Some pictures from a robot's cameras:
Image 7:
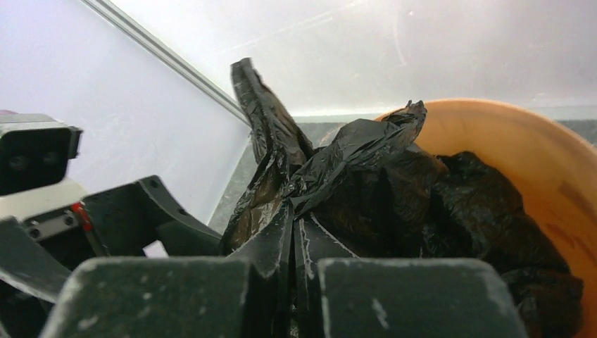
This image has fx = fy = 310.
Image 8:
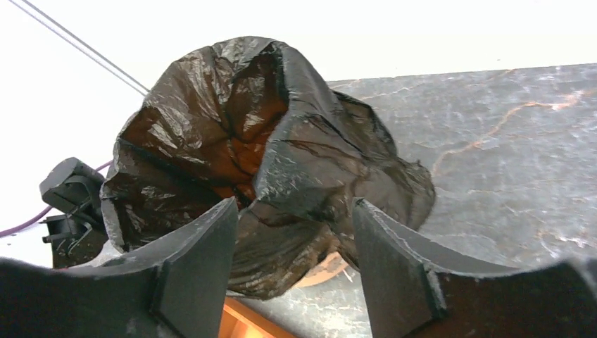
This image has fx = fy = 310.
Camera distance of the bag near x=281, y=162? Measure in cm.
About 20.7 centimetres

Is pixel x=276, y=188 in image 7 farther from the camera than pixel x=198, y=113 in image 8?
No

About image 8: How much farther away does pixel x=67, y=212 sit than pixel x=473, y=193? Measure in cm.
About 6.8 centimetres

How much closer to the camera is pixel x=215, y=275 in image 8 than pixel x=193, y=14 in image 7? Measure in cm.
47.9 centimetres

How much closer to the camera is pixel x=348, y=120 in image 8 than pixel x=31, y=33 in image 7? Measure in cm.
34.0 centimetres

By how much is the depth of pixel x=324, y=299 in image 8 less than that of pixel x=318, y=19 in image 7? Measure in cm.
6.4 centimetres

